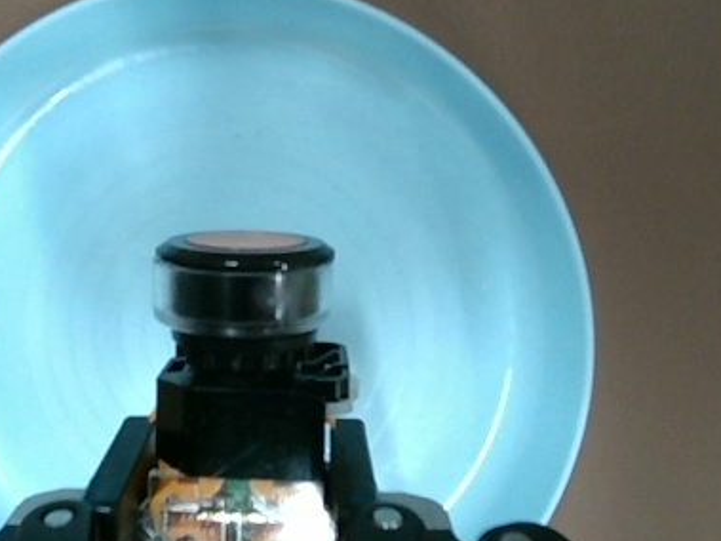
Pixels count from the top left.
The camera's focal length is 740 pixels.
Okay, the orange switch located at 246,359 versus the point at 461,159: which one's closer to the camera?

The orange switch located at 246,359

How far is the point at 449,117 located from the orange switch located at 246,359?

Roughly 0.084 m

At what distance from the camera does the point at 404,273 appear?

Roughly 0.198 m

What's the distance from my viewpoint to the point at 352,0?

Roughly 0.176 m

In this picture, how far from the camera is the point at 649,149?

Roughly 0.202 m

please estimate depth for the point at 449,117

Roughly 0.186 m

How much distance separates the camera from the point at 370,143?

Roughly 0.191 m

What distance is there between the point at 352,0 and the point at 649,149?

Roughly 0.089 m

